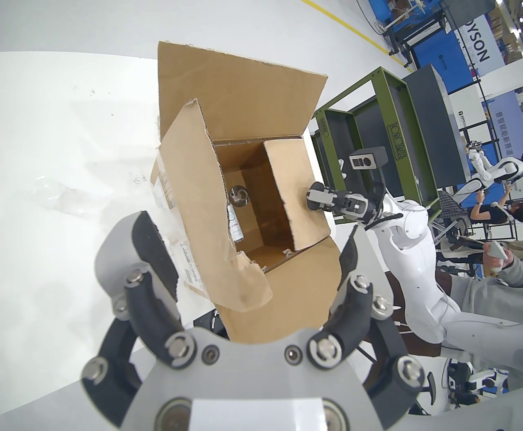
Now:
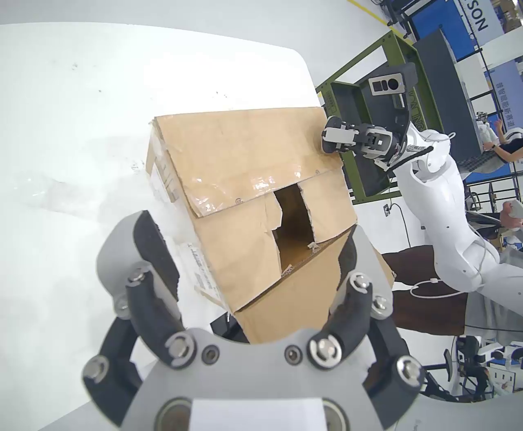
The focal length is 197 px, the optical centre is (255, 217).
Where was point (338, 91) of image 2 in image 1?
[331, 118]
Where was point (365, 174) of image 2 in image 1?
hidden
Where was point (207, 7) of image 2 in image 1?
[217, 33]
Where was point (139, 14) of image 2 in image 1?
[153, 35]
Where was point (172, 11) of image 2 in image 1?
[184, 34]
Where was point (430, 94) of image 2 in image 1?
[417, 125]
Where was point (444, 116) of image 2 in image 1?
[431, 146]
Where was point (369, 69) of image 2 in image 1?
[367, 96]
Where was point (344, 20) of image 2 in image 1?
[346, 49]
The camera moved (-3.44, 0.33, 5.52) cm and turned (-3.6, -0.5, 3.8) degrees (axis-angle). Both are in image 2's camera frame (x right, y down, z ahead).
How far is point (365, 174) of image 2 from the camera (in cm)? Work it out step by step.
Same point in image 1: hidden, so can't triangulate
Estimated depth ≈ 112.2 cm
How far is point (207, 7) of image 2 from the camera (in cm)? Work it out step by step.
Same point in image 1: (217, 33)
Lens distortion: too large to triangulate
Estimated depth ≈ 116.9 cm
